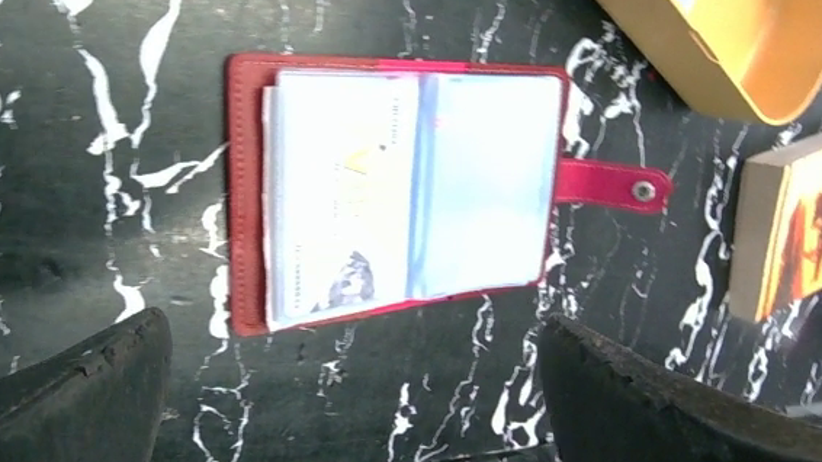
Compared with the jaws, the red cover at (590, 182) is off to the right.
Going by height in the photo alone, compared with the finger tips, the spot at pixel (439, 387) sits lower.
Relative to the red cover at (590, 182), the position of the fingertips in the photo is lower.
